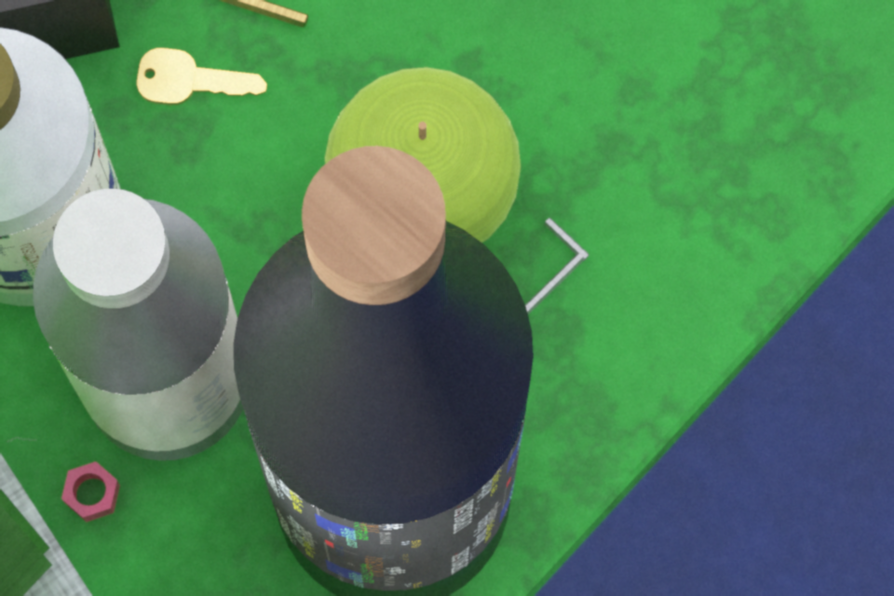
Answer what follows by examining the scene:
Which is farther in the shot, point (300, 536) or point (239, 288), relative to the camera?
point (239, 288)

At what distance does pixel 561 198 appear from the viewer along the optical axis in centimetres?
84.4

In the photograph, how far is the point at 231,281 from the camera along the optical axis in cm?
83.6

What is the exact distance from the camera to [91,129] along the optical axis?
29.95 inches

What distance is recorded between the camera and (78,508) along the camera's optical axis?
0.81 metres

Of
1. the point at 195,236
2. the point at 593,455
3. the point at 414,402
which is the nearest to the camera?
the point at 414,402

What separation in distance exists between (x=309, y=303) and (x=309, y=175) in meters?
0.26

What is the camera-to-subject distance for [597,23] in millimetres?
861

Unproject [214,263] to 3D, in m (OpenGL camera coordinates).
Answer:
(-0.066, 0.010, -0.722)

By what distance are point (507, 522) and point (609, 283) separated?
8.7 centimetres

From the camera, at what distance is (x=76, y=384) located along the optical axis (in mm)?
746

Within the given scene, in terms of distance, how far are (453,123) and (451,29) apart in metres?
0.08

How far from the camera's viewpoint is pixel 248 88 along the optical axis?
0.85 metres

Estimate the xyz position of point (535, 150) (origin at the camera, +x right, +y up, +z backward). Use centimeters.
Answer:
(3.0, 5.0, -84.9)

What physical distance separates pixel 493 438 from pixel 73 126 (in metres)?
0.19

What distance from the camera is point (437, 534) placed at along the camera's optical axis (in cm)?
69.0

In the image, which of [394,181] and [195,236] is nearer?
[394,181]
